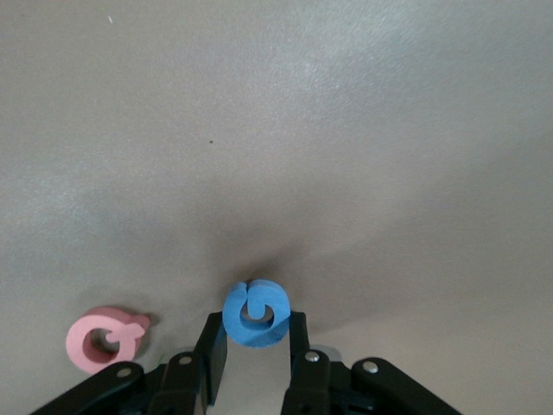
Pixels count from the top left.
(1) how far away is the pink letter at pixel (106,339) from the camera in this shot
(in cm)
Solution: 15.8 cm
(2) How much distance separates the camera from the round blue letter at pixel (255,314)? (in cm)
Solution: 14.6 cm
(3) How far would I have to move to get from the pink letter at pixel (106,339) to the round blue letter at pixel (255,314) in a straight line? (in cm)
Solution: 7.4 cm
